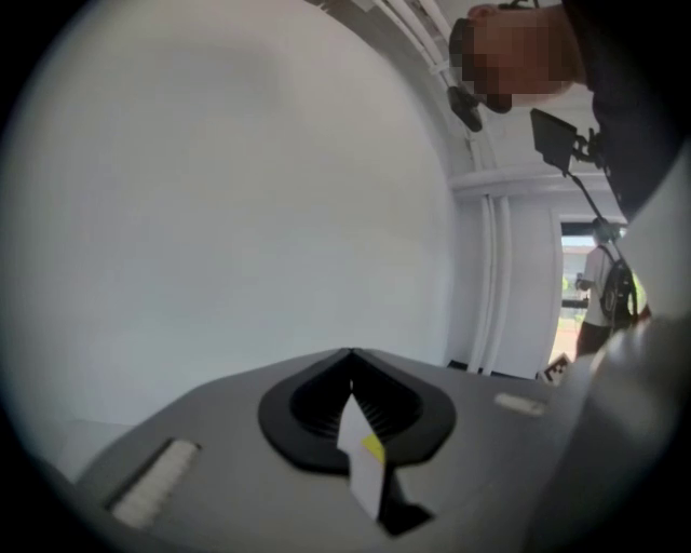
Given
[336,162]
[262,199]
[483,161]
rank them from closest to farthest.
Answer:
[262,199] → [336,162] → [483,161]

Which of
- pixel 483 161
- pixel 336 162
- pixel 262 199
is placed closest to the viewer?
pixel 262 199

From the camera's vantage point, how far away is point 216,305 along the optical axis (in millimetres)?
261

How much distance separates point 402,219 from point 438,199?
2.176 ft

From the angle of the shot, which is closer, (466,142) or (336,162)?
(336,162)

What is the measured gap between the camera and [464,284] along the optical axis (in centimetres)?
160.5

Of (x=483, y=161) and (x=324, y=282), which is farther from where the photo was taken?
(x=483, y=161)

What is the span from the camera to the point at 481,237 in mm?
1505

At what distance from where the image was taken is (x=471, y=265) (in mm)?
1569

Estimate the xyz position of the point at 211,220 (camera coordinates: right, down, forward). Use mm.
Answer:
(-257, -102, 247)

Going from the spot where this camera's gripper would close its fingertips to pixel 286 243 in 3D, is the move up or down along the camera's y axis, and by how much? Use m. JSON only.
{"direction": "up", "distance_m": 0.125}

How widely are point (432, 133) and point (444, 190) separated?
0.56 m

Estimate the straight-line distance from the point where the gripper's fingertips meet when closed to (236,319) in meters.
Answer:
0.29

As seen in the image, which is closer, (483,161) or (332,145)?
(332,145)

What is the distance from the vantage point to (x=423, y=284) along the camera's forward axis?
88.0 cm

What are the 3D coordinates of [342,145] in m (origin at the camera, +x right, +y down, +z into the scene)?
(-0.015, -0.424, 0.450)

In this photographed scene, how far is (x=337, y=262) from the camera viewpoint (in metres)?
0.45

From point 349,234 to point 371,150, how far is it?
38.6 cm

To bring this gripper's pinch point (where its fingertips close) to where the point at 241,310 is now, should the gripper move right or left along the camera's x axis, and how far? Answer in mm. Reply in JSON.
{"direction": "left", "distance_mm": 223}

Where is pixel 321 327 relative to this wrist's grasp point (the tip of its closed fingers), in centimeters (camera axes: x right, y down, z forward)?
(-7.8, 8.9, 31.0)

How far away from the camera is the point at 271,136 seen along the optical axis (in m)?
0.30

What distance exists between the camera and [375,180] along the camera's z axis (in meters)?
0.56

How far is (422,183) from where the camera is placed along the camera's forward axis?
862mm

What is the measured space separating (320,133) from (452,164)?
6.172 feet

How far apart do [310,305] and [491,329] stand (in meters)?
1.92

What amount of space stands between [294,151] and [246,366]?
52.3 centimetres

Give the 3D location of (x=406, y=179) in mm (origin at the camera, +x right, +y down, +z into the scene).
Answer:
(297, -477, 724)
